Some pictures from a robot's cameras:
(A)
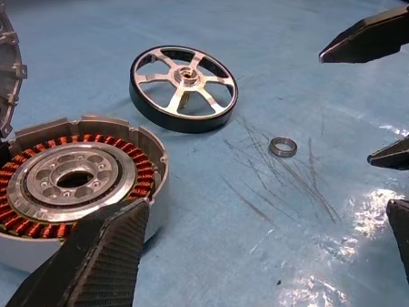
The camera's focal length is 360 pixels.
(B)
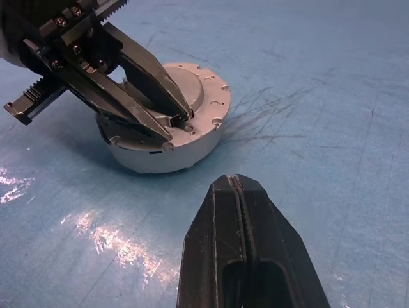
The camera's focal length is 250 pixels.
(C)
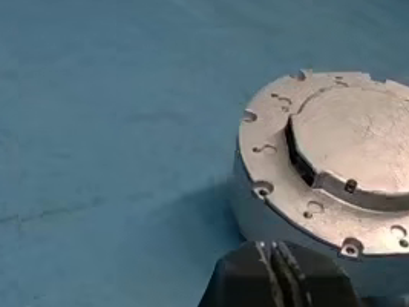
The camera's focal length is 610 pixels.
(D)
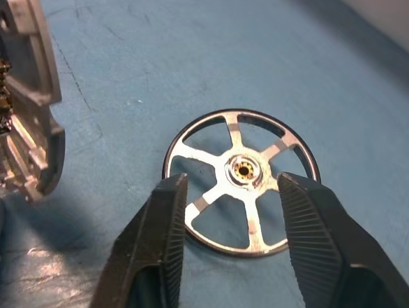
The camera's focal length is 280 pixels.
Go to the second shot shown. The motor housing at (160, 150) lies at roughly 6.0 in from the camera.
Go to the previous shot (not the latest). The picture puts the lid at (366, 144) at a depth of 8.1 in.
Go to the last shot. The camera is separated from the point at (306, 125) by 9.3 in.
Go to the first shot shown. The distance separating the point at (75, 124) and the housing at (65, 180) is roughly 1.7 in.
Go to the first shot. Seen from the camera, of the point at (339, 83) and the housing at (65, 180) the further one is the point at (339, 83).
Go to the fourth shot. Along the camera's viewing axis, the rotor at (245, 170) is 6.1 in out.
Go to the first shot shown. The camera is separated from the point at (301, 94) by 12.8 in.
